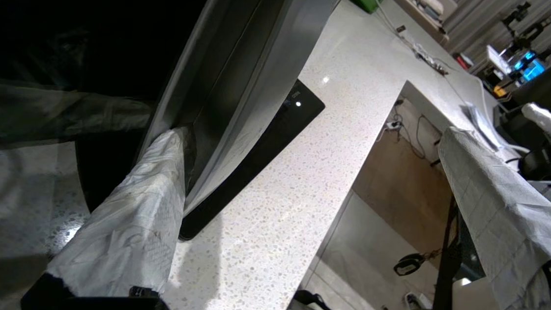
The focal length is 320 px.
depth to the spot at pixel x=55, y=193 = 22.2 cm
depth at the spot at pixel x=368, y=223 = 158.7 cm
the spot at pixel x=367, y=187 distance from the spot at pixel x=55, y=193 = 161.8 cm
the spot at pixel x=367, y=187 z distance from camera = 169.7 cm
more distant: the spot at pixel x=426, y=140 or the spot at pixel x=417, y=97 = the spot at pixel x=426, y=140
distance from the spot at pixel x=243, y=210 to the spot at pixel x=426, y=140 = 230.5 cm
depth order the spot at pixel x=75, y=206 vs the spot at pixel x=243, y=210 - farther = the spot at pixel x=243, y=210
